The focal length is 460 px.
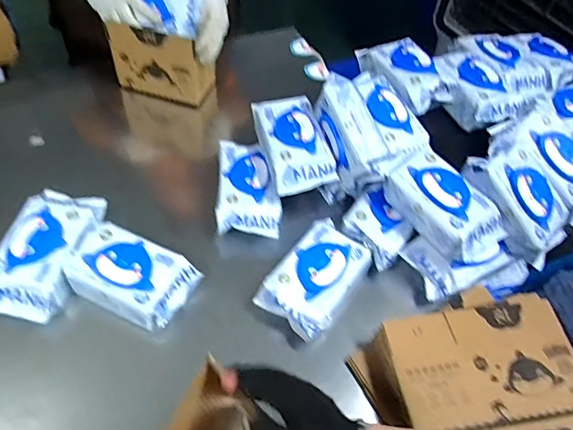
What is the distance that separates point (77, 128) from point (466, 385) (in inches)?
50.01

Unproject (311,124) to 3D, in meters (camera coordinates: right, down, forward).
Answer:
(0.047, -0.167, 0.848)

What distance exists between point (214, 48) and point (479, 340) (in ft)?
2.589

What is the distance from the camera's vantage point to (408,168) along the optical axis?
2.598 feet

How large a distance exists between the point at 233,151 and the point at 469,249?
466 millimetres

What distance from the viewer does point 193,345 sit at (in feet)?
2.624

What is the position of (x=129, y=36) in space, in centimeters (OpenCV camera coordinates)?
(-33.5, -38.1, 98.3)

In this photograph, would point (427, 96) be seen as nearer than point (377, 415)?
No

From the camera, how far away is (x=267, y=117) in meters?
0.874

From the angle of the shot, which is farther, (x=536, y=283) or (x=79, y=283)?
(x=536, y=283)

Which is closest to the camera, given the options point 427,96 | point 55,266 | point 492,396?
point 492,396

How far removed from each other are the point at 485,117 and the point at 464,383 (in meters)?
0.516

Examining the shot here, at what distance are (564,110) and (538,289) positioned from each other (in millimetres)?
591

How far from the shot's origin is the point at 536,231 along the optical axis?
773 mm

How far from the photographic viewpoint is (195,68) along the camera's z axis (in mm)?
1012

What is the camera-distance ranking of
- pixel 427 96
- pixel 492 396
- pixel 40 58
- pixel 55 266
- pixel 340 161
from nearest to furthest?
pixel 492 396
pixel 55 266
pixel 340 161
pixel 427 96
pixel 40 58

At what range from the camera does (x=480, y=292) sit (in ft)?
2.636

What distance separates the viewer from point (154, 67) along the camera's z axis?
1.040 meters

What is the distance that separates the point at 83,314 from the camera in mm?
791

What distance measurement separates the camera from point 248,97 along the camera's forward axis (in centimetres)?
144.5

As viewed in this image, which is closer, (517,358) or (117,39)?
(517,358)

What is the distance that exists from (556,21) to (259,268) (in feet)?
6.040

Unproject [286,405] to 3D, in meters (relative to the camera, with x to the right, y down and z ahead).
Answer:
(0.000, 0.179, 0.431)
